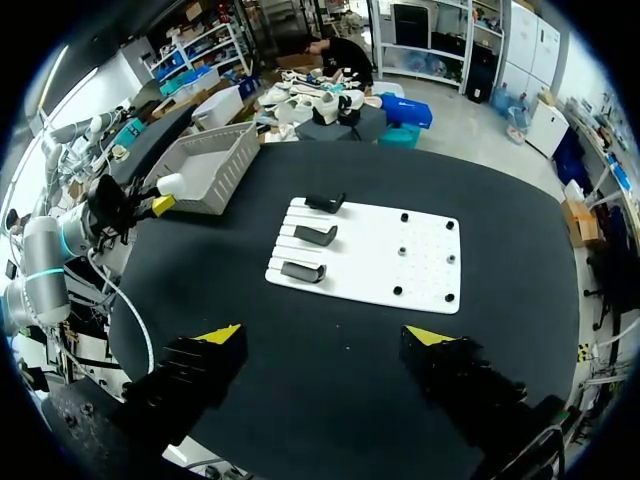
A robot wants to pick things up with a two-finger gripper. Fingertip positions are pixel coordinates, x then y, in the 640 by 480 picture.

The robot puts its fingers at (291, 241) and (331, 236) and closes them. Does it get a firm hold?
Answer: No

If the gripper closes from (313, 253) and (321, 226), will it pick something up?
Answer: Yes

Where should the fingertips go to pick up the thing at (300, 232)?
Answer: [[314, 251], [320, 228]]

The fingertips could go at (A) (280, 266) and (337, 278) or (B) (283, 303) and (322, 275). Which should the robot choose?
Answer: A

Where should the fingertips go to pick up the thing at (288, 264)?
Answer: [[303, 289], [310, 262]]

